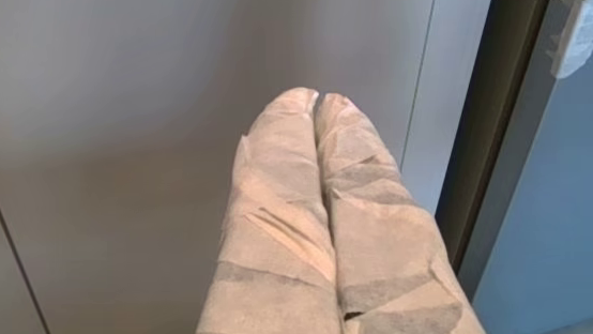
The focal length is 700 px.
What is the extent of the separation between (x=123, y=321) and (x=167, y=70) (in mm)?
401

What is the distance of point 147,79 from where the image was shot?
0.643 metres

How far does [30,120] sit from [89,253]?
0.207 meters

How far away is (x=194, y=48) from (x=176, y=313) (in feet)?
1.383

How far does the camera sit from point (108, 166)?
70.3 centimetres

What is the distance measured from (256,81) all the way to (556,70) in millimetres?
297

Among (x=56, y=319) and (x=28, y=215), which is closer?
(x=28, y=215)

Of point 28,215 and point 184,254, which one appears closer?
point 28,215

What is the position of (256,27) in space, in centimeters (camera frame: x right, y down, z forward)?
(-4.1, -13.0, 64.8)

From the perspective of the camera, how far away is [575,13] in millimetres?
670

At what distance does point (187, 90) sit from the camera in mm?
671

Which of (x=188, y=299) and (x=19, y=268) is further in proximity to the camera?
(x=188, y=299)

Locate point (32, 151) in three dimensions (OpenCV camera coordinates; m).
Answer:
(-0.254, -0.016, 0.655)

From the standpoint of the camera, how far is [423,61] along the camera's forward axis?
0.758 meters

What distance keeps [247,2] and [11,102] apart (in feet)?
0.746

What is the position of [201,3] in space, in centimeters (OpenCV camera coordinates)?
(-8.6, -14.3, 60.7)

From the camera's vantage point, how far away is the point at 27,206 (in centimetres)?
70.2

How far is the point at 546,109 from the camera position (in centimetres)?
75.1

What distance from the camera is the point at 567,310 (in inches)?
44.81

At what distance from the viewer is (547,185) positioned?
85.7 centimetres

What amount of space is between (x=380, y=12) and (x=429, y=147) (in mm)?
231
